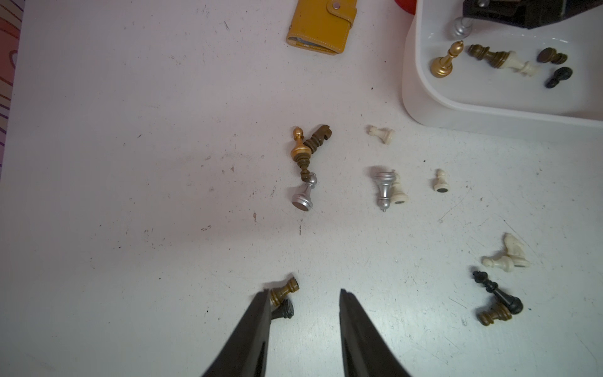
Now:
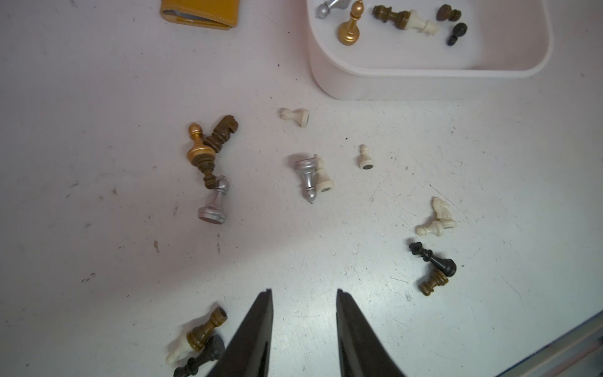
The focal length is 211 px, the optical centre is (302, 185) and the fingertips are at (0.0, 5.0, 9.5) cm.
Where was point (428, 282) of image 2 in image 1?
[488, 313]
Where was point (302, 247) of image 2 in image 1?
[369, 247]
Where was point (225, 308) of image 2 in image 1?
[297, 279]
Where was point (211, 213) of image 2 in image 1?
[303, 200]
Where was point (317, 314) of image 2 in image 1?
[374, 309]
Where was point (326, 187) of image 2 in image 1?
[400, 200]
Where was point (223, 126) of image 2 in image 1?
[321, 133]
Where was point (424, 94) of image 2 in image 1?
[513, 132]
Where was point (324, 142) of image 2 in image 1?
[403, 160]
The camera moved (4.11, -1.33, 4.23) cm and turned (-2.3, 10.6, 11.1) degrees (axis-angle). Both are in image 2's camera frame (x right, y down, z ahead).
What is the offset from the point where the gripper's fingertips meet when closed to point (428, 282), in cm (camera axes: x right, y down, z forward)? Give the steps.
In image 1: (488, 313)
Lens distortion: small, but non-square pixels can throw off triangulation
Estimated depth ≈ 21.3 cm
Right of the camera ≈ 12.7 cm
Down from the camera ≈ 9.2 cm
Offset = (right, down, depth) − fingertips = (12.7, 9.2, 21.3) − (0.0, 5.0, 9.5) = (12.7, 4.2, 11.8) cm
Between the fingers? no
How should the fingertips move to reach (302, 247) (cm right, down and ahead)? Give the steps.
In image 1: (369, 247)
Lens distortion: small
Corrected for the turn = (369, 247) rotated by (2.3, -10.6, -11.1) degrees = (337, 226)
Shift in x = 337 − 302 = 35 px
Pixels from centre = 337 − 302 = 35 px
Depth = (focal length × move right − pixels from centre × move ahead) ÷ shift = (211 × 4.11 − 35 × 4.23) ÷ 35 = (867.21 − 148.05) ÷ 35 = 719.16 ÷ 35 = 20.5 cm
Right of the camera ≈ 0.0 cm
Down from the camera ≈ 5.7 cm
Offset = (right, down, depth) − fingertips = (0.0, 5.7, 20.5) − (0.0, 5.0, 9.5) = (0.0, 0.7, 11.0) cm
Between the fingers? no
